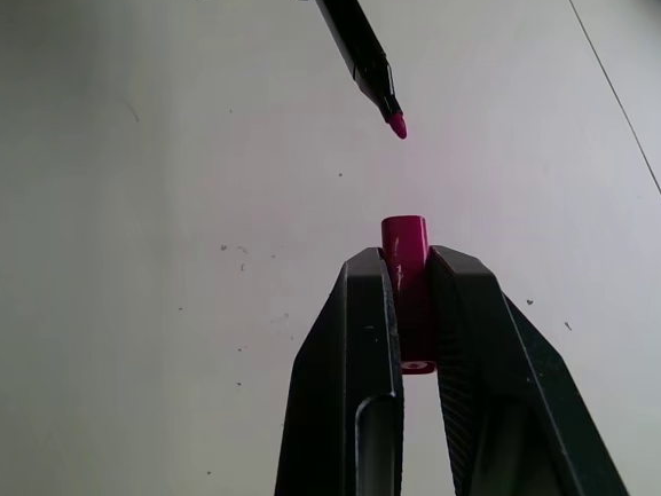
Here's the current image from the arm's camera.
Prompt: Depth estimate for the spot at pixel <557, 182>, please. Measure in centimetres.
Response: 23.8

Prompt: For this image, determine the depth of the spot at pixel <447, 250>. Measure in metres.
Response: 0.094

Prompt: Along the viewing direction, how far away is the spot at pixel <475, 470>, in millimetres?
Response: 65

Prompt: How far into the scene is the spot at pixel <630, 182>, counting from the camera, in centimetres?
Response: 25.3

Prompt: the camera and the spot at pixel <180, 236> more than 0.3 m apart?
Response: No.

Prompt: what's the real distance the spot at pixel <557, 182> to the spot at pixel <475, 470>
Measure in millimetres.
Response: 211

